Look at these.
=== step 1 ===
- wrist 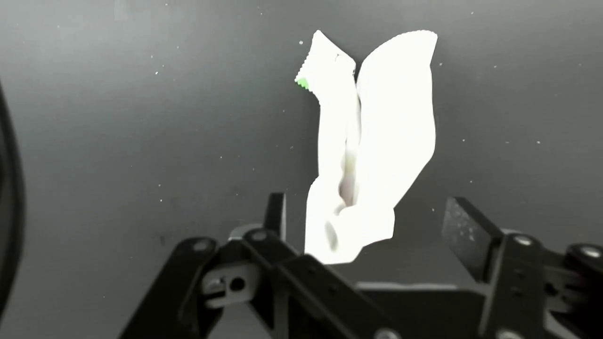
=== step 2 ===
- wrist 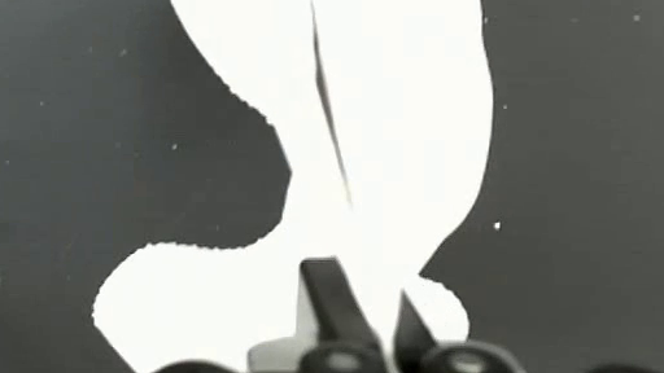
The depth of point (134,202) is thirty-six centimetres.
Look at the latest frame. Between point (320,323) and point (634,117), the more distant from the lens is point (634,117).
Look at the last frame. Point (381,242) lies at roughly twenty centimetres from the camera.
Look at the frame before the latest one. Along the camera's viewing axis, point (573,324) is eleven centimetres out.
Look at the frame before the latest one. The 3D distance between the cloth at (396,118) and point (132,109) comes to twenty-two centimetres.
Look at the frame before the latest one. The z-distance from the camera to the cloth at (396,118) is twenty-two centimetres.
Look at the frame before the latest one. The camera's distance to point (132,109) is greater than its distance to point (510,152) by four centimetres.
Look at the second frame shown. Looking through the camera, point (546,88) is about thirty-six centimetres away.
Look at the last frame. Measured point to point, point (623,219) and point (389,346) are twenty-five centimetres apart.
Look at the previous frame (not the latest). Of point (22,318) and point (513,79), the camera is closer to point (513,79).
